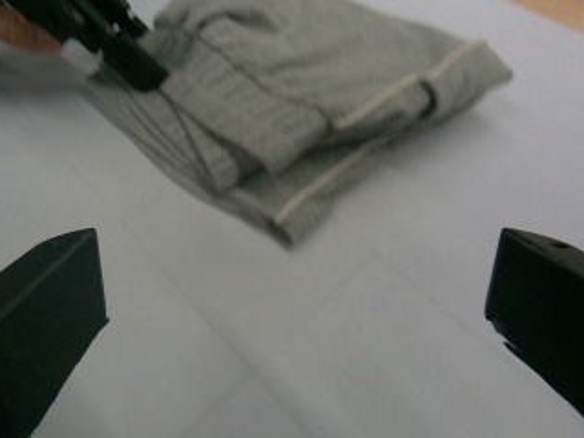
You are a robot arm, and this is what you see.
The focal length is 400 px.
Depth reading at the spot at (387,128), in centimetres? Format: JSON
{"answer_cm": 23}

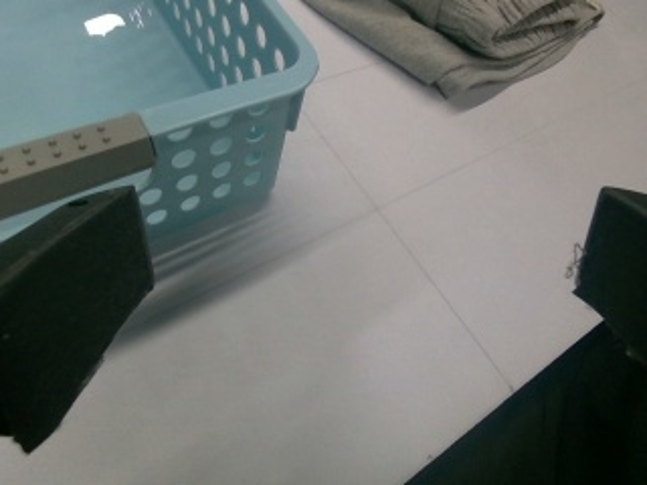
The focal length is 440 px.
Depth reading at the spot at (217,132), in centimetres? Format: JSON
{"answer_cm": 15}

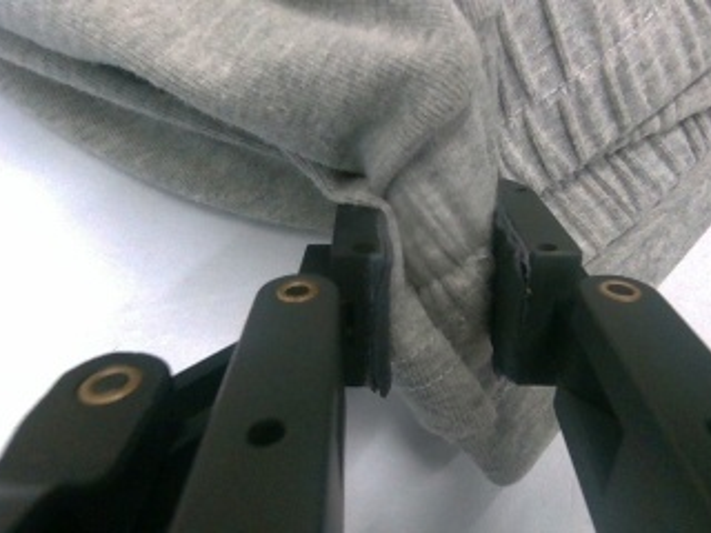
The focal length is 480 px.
Depth reading at the spot at (18,147), in centimetres? Format: JSON
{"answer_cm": 11}

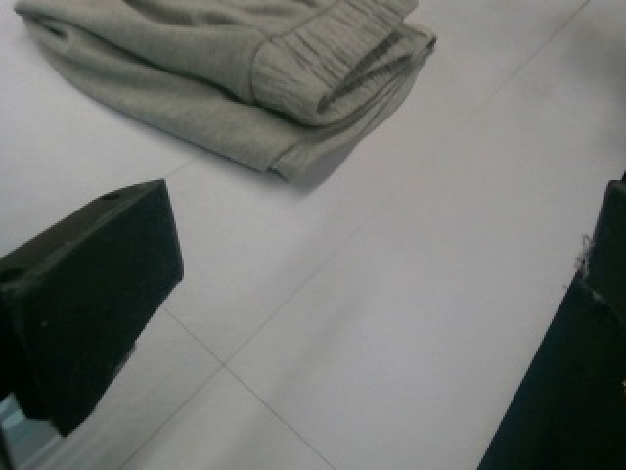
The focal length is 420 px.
Depth reading at the spot at (257,161), in centimetres? Format: JSON
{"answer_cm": 23}

